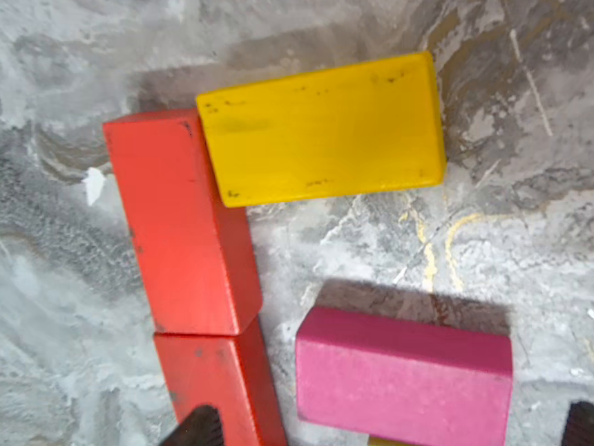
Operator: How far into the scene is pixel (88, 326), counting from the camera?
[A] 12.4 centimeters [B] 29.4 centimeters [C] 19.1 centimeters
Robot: C
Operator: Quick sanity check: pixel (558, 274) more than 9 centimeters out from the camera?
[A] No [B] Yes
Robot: B
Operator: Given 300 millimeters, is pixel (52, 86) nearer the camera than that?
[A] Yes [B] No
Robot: A
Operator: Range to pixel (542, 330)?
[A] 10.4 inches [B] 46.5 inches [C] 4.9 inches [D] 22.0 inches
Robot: C
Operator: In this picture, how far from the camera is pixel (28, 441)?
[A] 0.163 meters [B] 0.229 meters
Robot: B
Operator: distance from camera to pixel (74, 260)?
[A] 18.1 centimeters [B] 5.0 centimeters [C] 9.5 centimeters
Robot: A
